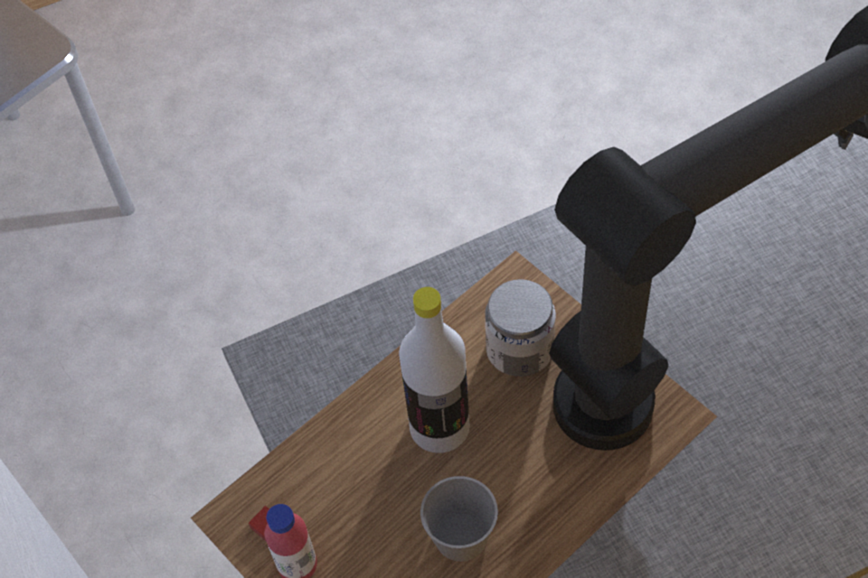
### Report the depth value at the cup near x=459, y=517.
It's 1.62 m away.

### From this vantage point, how far off is the bottle near x=289, y=543?
1.50 m or so.

### The surface at x=431, y=512 is how far from the surface at x=221, y=226?
Just about 1.21 m.

### Which one is more distant from the lens: the surface at x=221, y=226 or the surface at x=476, y=519?
The surface at x=221, y=226, it's more distant.

### How far is the jar near x=519, y=328 located from the bottle near x=289, y=543?
Looks like 0.38 m.

### Estimate the distance between the camera and the surface at x=236, y=139.
About 2.77 m from the camera.

### Camera-to-jar near x=519, y=328 range?
Maybe 1.64 m.

